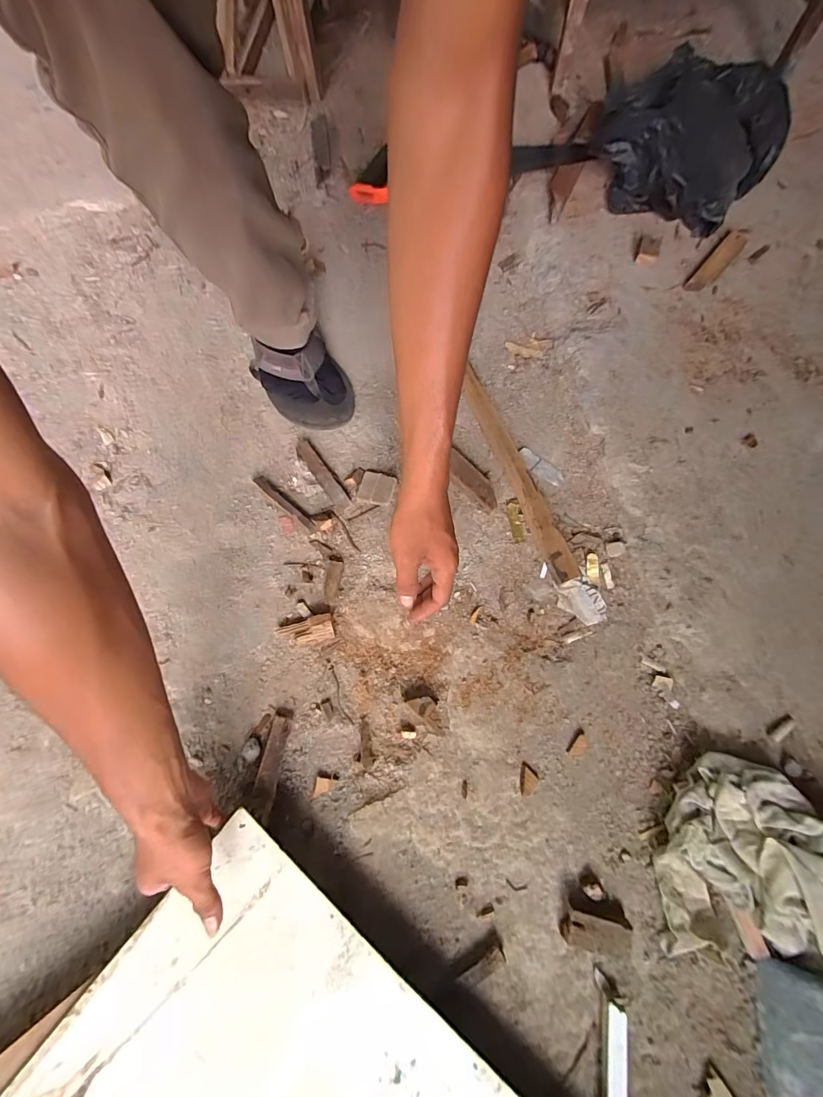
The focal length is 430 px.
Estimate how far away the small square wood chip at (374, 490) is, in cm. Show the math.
Edge pixels: (358, 484), (395, 493)
Actual span ≈ 5.1 cm
Span in the image = √((395 - 358)² + (493 - 484)²) = 38 px
Depth = focal length · actual span / span in the image = 430 · 5.1 / 38 = 57.7 cm
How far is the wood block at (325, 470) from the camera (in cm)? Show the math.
Edge pixels: (298, 438), (345, 508)
Actual span ≈ 11.6 cm
Span in the image = √((345 - 298)² + (508 - 438)²) = 84 px
Depth = focal length · actual span / span in the image = 430 · 11.6 / 84 = 59.4 cm
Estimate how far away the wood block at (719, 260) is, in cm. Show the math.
Edge pixels: (744, 231), (690, 291)
Actual span ≈ 12.5 cm
Span in the image = √((744 - 690)² + (291 - 231)²) = 81 px
Depth = focal length · actual span / span in the image = 430 · 12.5 / 81 = 66.4 cm
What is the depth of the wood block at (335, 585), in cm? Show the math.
Edge pixels: (338, 559), (329, 607)
Actual span ≈ 6.2 cm
Span in the image = √((338 - 329)² + (607 - 559)²) = 49 px
Depth = focal length · actual span / span in the image = 430 · 6.2 / 49 = 54.4 cm
